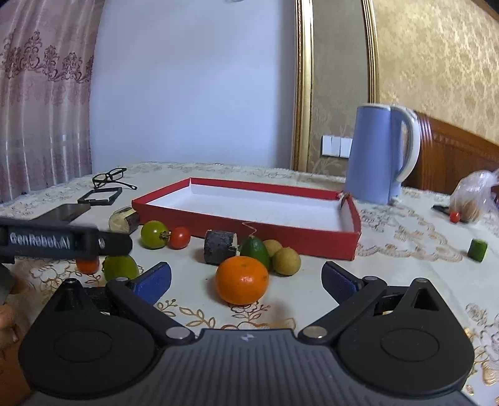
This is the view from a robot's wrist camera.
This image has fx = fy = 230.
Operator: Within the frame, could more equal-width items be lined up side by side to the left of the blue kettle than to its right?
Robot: Yes.
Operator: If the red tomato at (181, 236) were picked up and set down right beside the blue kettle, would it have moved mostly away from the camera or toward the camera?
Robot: Away from the camera.
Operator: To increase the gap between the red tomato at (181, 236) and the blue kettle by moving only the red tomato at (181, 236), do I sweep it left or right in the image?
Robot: Left.
